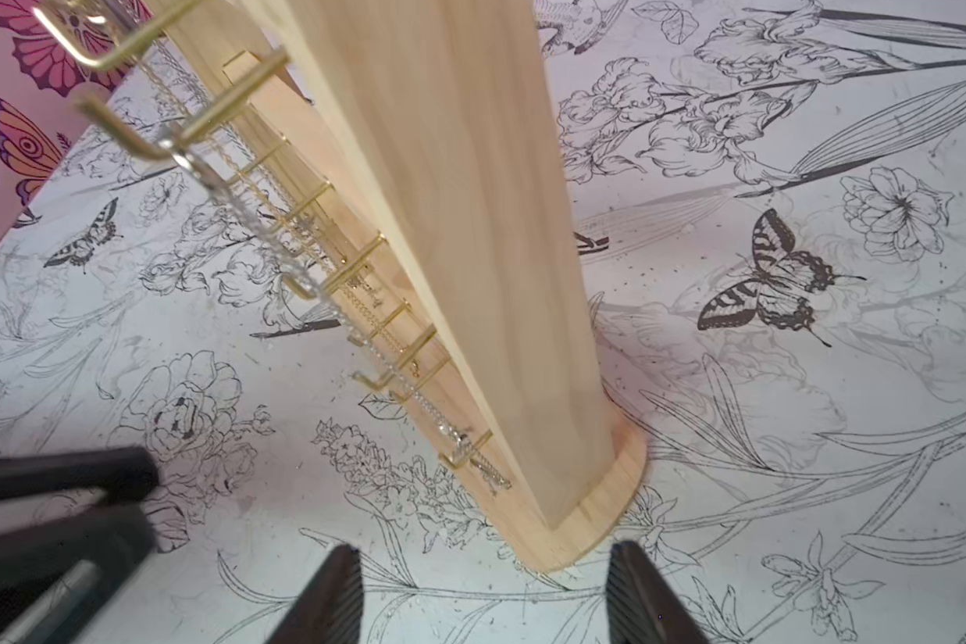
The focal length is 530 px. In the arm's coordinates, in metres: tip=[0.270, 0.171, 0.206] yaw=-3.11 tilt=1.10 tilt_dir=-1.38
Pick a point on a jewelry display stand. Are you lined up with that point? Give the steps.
Jewelry display stand: pixel (435, 180)
Where the gripper would land, going straight down: (610, 638)
Gap right in the picture ≈ -0.003 m
Gap up in the picture ≈ 0.067 m
Picture right, in the arm's axes = (cos(yaw), sin(yaw)) = (cos(-3.11), sin(-3.11)) = (-1.000, -0.032)
Picture up, in the arm's axes = (-sin(yaw), cos(yaw)) = (0.032, -1.000)
Move = gap right * picture right + gap up * picture up = -0.003 * (-1.000, -0.032) + 0.067 * (0.032, -1.000) = (0.005, -0.067) m
New position = tip + move = (0.270, 0.171) + (0.005, -0.067) = (0.275, 0.104) m
Distance to move = sqrt(0.005^2 + (-0.067)^2) = 0.067 m
Lined up (within 0.02 m)? 0.067 >= 0.02, so no
